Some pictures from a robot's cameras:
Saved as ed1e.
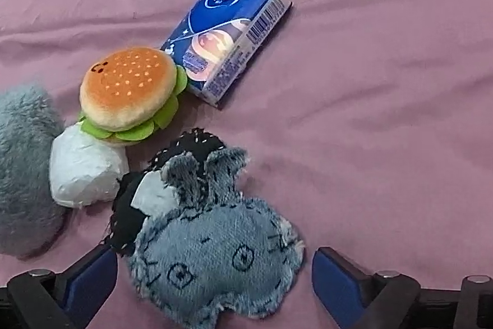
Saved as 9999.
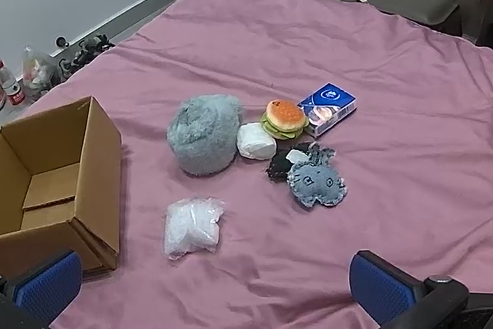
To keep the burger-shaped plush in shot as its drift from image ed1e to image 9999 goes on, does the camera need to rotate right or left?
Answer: right
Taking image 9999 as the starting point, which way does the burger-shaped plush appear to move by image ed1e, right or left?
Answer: left
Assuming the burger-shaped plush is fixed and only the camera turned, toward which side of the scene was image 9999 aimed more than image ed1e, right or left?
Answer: left
